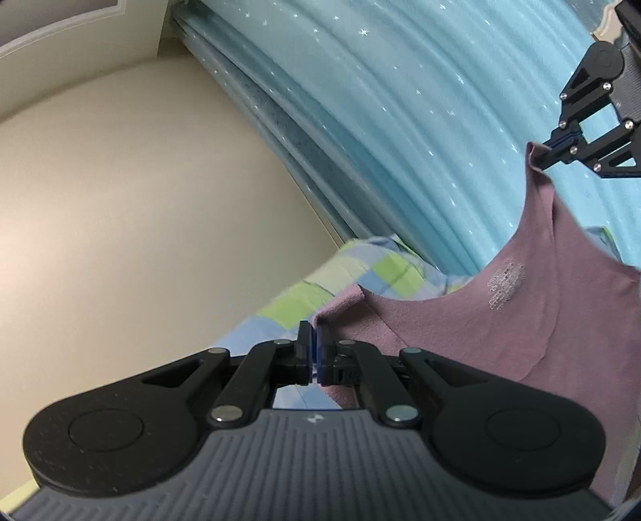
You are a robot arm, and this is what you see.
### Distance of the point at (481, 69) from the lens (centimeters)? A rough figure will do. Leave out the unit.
60

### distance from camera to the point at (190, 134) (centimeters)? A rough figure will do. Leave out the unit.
118

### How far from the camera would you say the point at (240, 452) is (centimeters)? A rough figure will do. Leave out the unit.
5

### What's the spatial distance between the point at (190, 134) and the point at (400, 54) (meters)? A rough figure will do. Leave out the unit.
0.94

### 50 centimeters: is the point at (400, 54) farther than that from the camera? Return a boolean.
True

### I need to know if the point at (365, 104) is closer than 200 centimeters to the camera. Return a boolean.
True

